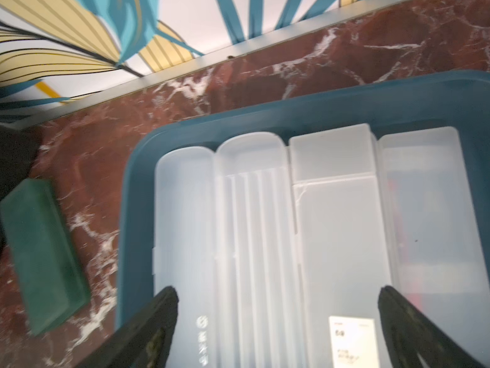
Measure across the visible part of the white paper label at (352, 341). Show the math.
Real size ~ 3.4 cm
Edge pixels: (331, 344), (376, 339)
Apparent size = sqrt((376 - 331)**2 + (344 - 339)**2) = 45 px
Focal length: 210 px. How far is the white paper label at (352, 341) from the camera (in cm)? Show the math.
Depth = focal length * real size / apparent size = 210 * 3.4 / 45 = 15.9 cm
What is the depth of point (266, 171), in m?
0.206
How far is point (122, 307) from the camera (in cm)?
19.6
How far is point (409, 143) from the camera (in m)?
0.200
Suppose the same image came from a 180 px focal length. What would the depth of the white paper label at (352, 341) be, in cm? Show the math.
Depth = focal length * real size / apparent size = 180 * 3.4 / 45 = 13.6 cm
